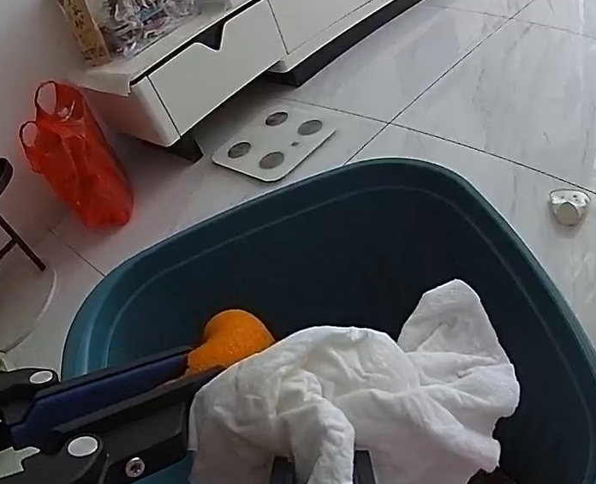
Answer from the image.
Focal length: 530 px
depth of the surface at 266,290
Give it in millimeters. 243 mm
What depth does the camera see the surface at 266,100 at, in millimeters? 1580 mm
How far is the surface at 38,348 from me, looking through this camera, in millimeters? 1162 mm
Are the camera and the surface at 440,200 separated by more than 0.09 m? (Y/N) Y
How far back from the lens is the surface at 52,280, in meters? 1.322 m
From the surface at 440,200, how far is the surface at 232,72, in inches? 51.3 in
